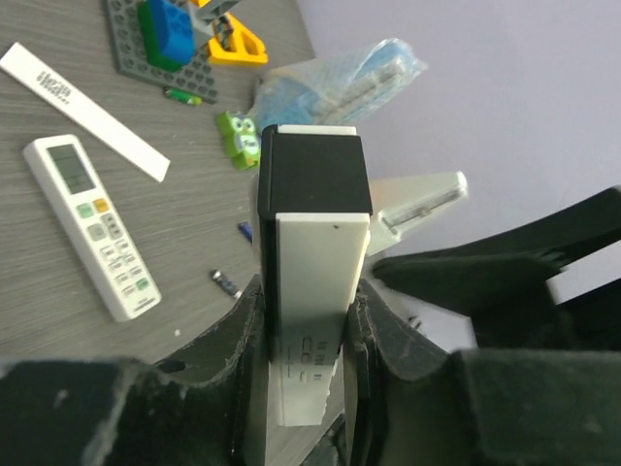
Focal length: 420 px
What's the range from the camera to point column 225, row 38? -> 540 mm
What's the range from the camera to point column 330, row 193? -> 84 mm
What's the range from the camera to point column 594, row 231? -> 184 mm
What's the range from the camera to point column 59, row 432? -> 31 mm
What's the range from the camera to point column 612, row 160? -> 660 mm
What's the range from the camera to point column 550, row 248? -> 190 mm
